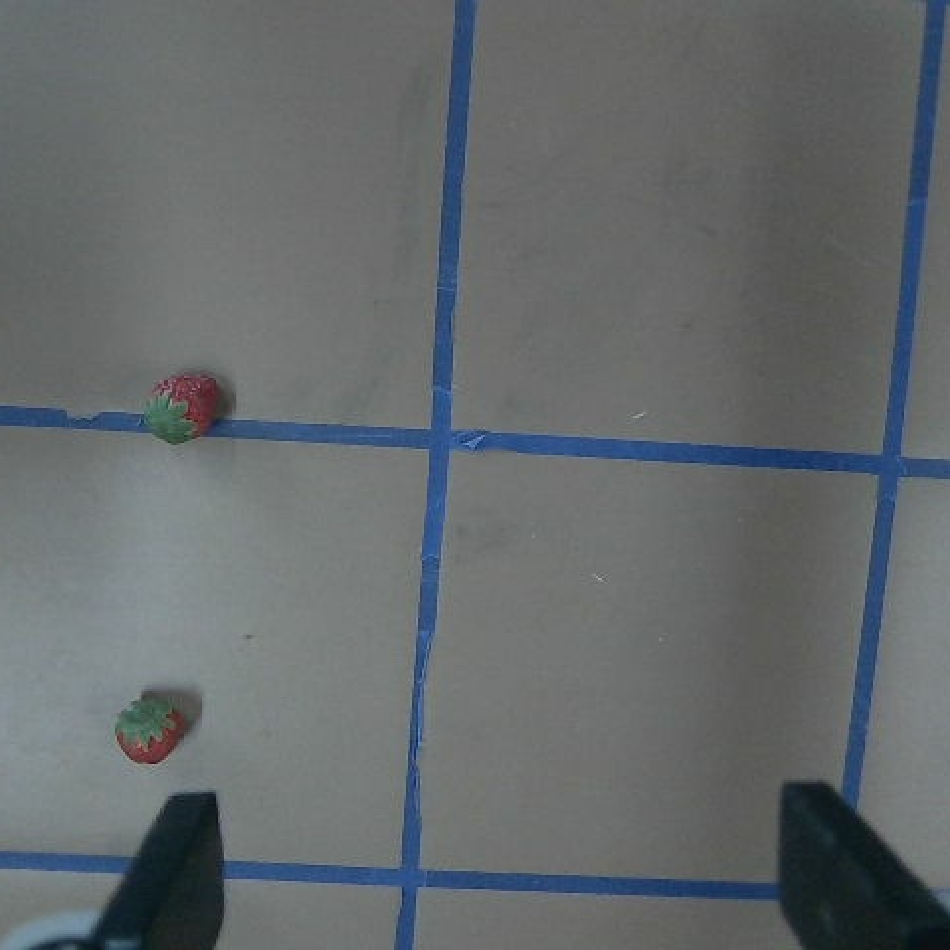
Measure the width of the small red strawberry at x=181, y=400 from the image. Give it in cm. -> approximately 3.0 cm
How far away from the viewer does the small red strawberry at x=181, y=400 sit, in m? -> approximately 0.437 m
